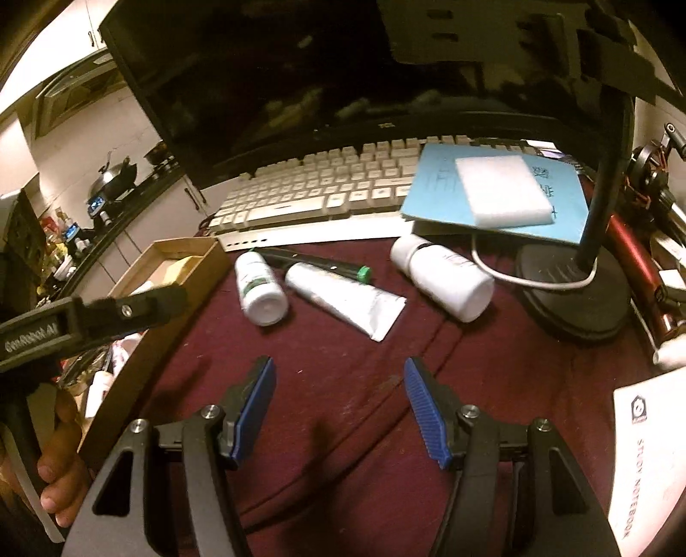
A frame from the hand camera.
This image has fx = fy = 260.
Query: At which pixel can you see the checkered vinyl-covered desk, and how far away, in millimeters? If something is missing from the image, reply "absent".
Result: absent
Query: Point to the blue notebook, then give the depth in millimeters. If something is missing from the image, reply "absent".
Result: <437, 186>, 214 mm
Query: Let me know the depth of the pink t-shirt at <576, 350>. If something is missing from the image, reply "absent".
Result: absent
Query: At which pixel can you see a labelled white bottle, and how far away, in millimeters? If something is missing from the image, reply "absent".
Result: <259, 293>, 192 mm
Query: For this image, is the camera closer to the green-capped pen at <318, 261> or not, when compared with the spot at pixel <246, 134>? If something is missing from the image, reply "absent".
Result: yes
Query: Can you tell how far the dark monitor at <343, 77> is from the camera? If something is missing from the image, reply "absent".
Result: roughly 234 mm
